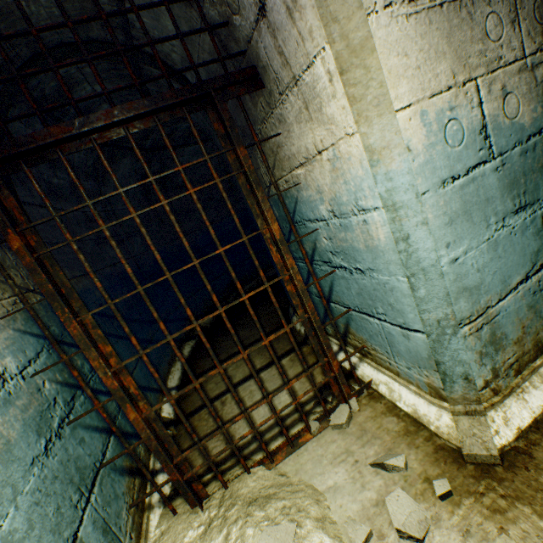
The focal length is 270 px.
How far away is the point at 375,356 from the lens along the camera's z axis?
6.16 ft

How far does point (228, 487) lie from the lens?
1622 mm

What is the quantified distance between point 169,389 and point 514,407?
116 inches

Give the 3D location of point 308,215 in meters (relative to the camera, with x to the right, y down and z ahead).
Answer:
(0.24, -0.37, 1.77)

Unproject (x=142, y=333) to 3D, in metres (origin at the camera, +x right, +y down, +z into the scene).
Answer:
(-1.49, 0.72, 3.15)

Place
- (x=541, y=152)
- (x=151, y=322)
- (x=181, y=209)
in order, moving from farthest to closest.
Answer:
(x=181, y=209) → (x=151, y=322) → (x=541, y=152)

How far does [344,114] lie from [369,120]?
12 centimetres

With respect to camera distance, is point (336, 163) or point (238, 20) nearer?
point (336, 163)

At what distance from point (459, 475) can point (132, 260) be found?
152 inches

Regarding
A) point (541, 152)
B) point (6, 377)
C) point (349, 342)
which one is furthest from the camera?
point (349, 342)

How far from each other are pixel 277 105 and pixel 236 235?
429cm

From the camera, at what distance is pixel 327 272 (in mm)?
1926

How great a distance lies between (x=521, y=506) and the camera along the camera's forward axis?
3.58ft

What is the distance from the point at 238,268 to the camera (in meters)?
5.70

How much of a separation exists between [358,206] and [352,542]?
1.52 m

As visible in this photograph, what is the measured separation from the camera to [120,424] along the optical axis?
6.03 feet

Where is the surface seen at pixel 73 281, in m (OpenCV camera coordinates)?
(-1.65, 0.08, 2.27)

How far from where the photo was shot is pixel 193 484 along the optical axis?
1588 millimetres

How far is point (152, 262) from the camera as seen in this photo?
162 inches

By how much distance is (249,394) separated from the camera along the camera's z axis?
2.50m

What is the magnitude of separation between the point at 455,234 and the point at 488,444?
0.99 metres

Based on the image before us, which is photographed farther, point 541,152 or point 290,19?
point 541,152

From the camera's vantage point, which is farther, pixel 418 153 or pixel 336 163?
pixel 336 163
